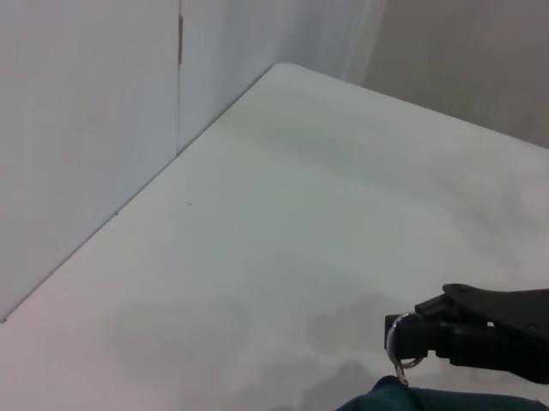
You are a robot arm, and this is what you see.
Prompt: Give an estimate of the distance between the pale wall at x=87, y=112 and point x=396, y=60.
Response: About 99.3 centimetres apart.

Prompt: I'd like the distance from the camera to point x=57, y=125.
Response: Approximately 33.9 centimetres.

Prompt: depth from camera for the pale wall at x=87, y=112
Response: The camera is 36.2 centimetres from the pale wall at x=87, y=112.

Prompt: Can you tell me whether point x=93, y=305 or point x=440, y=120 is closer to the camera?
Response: It looks like point x=93, y=305 is nearer.

